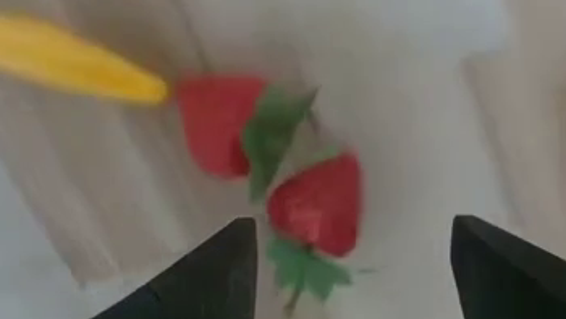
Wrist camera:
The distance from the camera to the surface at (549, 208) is 187mm.
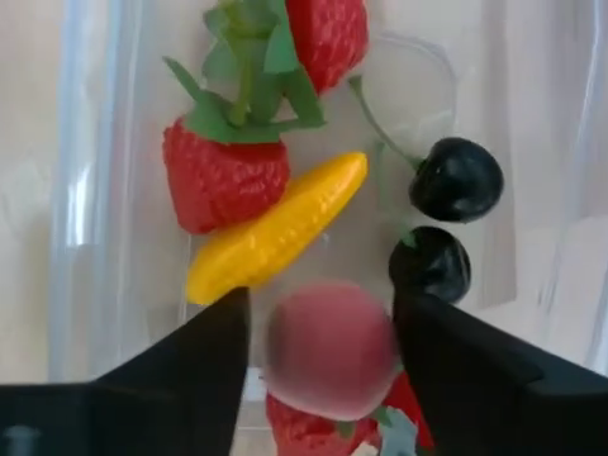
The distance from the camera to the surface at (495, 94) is 139mm.
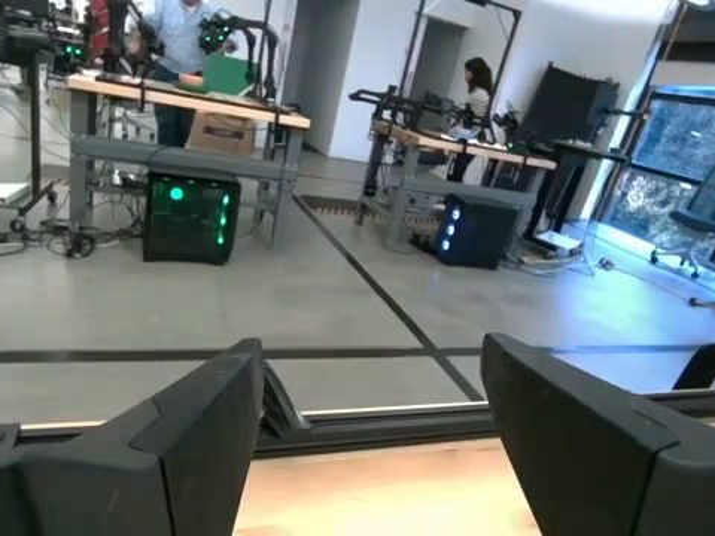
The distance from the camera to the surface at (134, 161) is 2374mm.
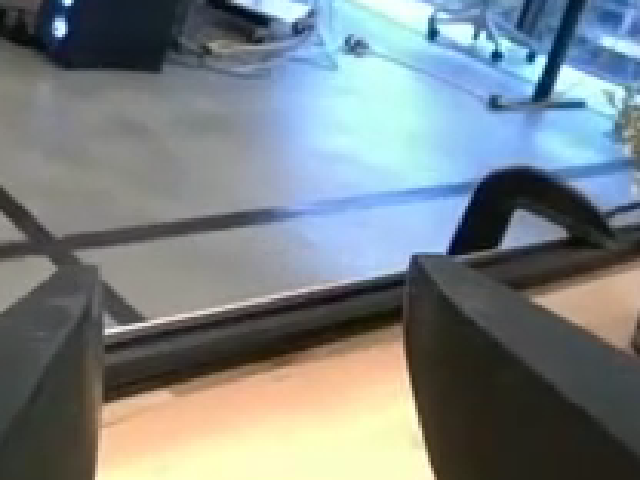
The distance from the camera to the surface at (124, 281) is 2195mm.
